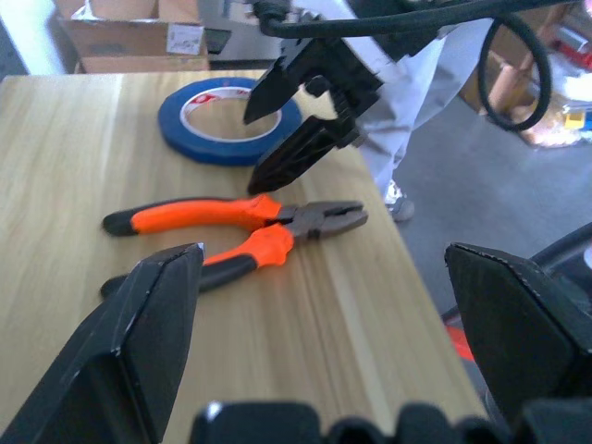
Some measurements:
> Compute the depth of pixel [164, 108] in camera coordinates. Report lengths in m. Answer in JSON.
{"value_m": 0.291}
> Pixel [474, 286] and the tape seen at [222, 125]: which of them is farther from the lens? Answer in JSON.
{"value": "tape seen at [222, 125]"}
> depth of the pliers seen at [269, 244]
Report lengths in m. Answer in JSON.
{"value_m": 0.208}
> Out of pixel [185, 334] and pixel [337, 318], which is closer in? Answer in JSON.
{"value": "pixel [185, 334]"}
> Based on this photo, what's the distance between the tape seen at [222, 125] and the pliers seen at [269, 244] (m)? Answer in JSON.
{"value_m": 0.136}
